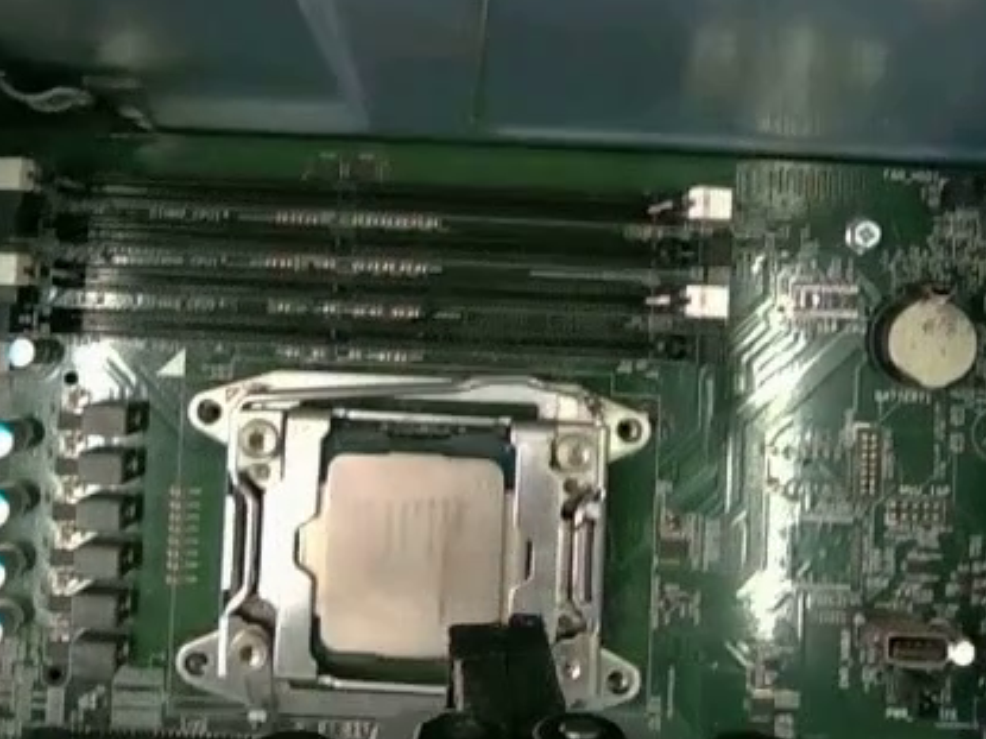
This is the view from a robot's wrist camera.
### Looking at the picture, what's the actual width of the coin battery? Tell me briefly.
The coin battery has a width of 22 millimeters.

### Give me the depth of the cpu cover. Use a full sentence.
In this image, the depth of the cpu cover is roughly 203 millimeters.

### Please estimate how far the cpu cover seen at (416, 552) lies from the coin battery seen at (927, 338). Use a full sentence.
From the cpu cover to the coin battery it is 122 millimeters.

